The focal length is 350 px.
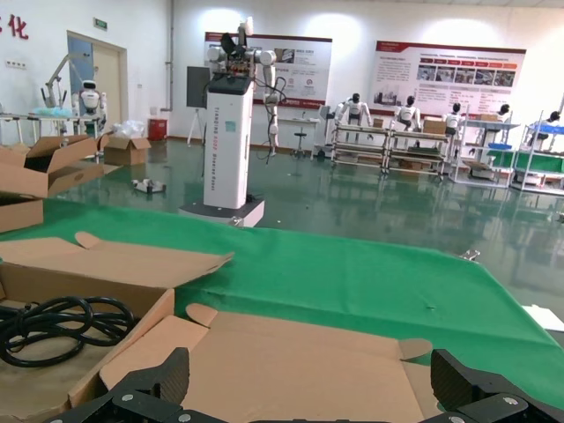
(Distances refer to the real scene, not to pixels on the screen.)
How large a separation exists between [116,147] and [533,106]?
23.143 ft

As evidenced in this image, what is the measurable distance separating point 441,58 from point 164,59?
529.4 centimetres

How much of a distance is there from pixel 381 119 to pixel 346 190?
7.873ft

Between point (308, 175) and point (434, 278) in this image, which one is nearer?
point (434, 278)

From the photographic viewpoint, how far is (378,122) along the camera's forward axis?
6400mm

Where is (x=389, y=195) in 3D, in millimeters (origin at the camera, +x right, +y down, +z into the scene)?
(1458, -253, 4748)

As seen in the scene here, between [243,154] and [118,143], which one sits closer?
[243,154]

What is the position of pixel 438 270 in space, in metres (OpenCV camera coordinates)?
(0.305, 0.114, 0.680)

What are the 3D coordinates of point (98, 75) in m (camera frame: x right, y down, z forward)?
(-3.115, -2.321, 5.735)

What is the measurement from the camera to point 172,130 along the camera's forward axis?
724.3 centimetres

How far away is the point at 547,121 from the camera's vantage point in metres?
5.502

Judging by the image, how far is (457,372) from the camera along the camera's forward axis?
5.17 inches

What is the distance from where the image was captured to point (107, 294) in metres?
0.443

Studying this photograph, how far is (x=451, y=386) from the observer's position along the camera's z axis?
0.445 ft

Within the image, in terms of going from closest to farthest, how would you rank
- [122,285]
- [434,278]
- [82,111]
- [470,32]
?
[122,285], [434,278], [82,111], [470,32]

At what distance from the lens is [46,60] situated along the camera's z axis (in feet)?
16.048

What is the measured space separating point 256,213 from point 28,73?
4250 mm

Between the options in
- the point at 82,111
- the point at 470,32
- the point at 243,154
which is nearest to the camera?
the point at 243,154

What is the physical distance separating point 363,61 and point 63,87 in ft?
16.474

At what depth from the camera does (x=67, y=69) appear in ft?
17.007

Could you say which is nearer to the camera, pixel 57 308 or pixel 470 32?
pixel 57 308

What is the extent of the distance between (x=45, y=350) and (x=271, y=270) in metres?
0.348

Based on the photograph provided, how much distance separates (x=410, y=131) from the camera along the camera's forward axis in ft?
19.902
